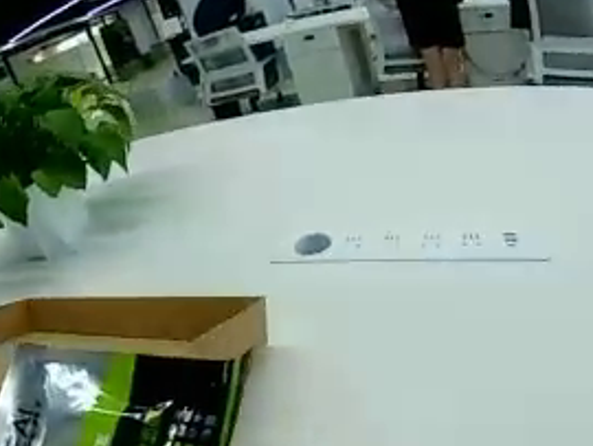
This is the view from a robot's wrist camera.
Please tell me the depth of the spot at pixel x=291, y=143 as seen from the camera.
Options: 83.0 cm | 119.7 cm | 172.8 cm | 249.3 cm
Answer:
83.0 cm
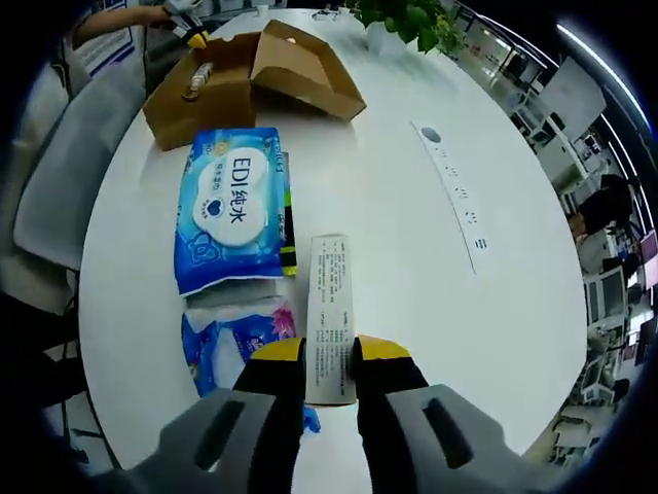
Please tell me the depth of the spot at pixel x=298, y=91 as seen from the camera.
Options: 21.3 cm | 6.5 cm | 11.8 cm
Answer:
21.3 cm
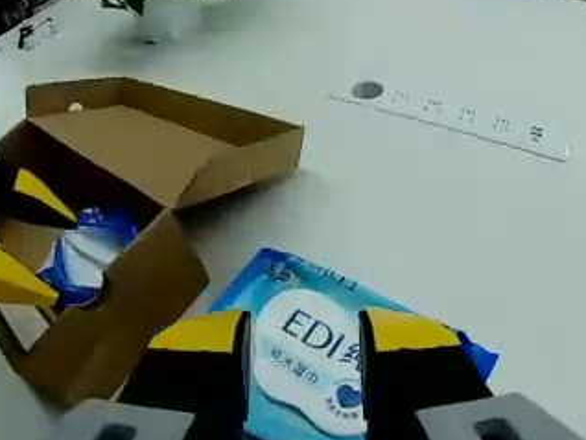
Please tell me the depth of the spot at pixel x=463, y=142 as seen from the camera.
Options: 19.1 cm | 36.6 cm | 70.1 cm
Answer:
36.6 cm
